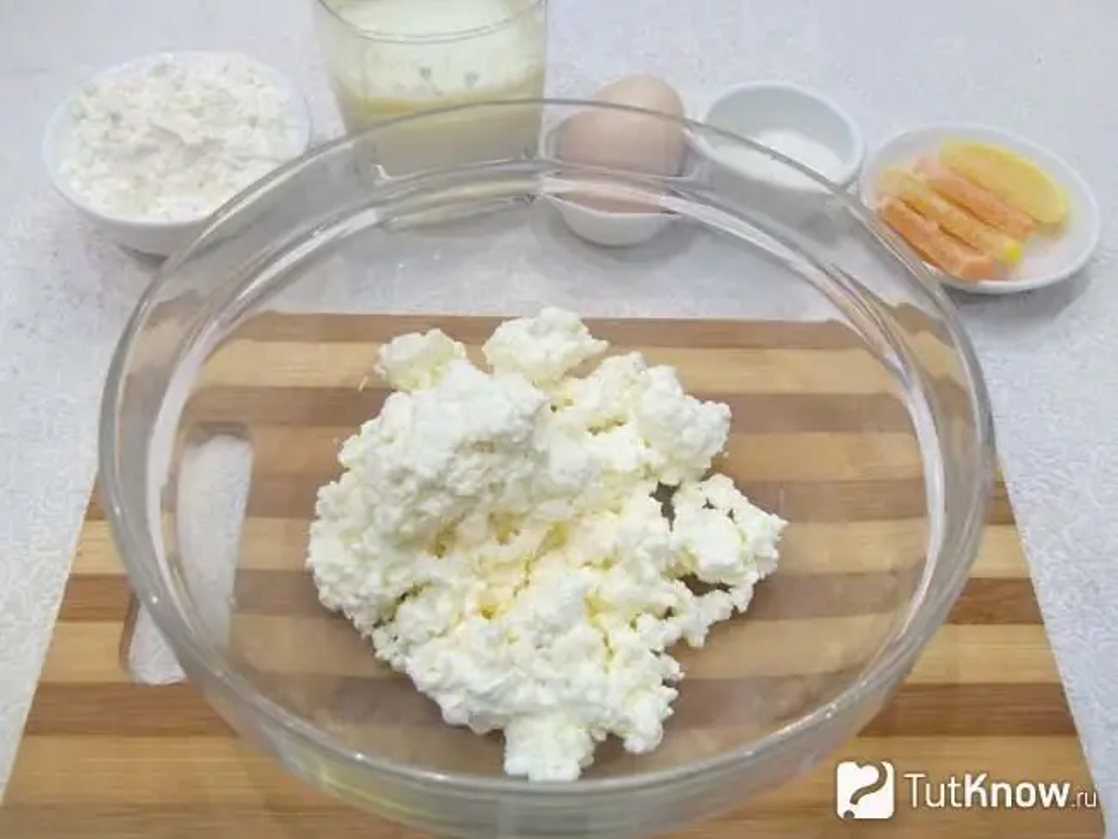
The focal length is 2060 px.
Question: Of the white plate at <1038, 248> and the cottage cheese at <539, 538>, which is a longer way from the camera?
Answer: white plate

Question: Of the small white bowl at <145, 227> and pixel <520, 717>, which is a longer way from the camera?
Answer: small white bowl at <145, 227>

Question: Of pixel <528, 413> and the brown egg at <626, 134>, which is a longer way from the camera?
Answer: brown egg at <626, 134>

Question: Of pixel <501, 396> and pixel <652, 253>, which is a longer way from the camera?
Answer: pixel <652, 253>

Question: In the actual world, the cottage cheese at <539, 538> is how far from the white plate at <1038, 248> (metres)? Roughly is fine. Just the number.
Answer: 0.28

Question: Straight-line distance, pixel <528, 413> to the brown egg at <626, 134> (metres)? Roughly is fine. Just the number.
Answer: 0.16

